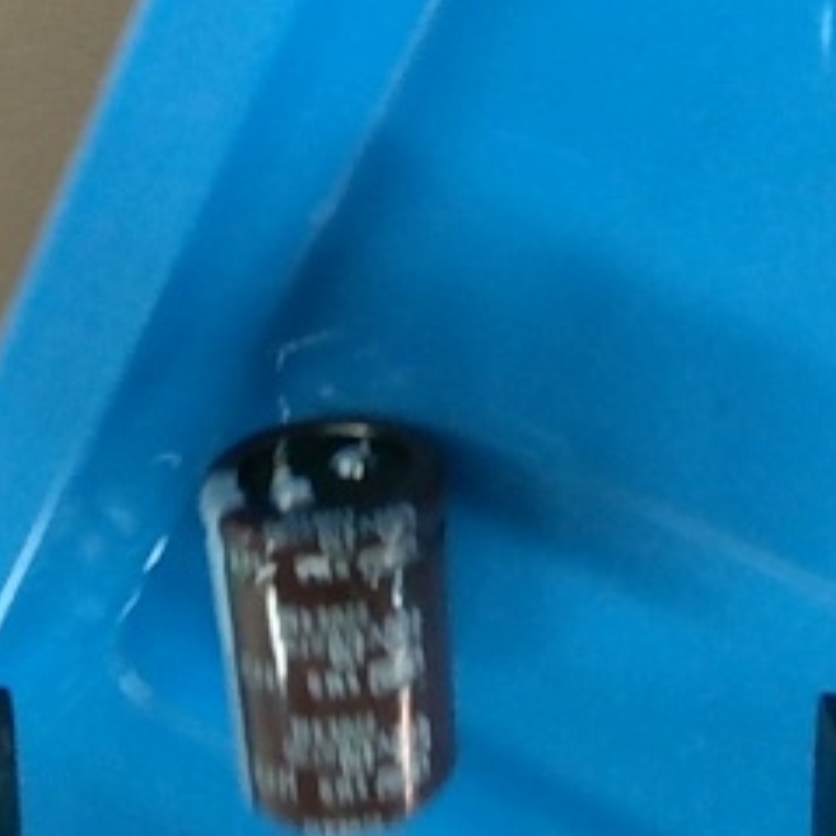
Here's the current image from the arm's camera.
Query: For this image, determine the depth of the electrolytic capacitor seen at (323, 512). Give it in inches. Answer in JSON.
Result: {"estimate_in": 6.2}
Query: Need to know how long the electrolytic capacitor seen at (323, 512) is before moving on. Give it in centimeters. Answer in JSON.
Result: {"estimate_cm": 5.0}
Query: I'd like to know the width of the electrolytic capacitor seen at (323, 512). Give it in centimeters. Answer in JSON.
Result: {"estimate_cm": 2.6}
